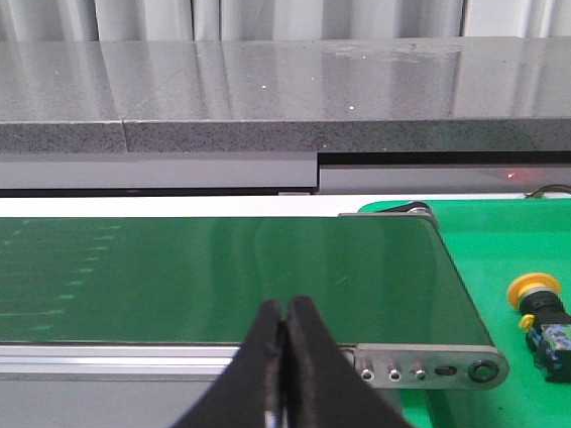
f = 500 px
Need depth of the spot at (469, 273) from the camera.
around 452 millimeters

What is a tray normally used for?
A tray is normally used for holding or carrying things.

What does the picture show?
A dark green rectangular panel with silver-coloured edging sits in front of grey slabs, with a bright green surface and a small dark and orange object to the right.

Tell me how far into the scene the green plastic tray @ (570, 233) sits, measured from the camera.
around 501 millimeters

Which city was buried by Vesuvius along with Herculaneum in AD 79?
Pompeii was buried along with Herculaneum.

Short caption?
Dark green panel with metallic edging

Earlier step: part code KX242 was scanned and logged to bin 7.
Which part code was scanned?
The scanned part code was KX242.

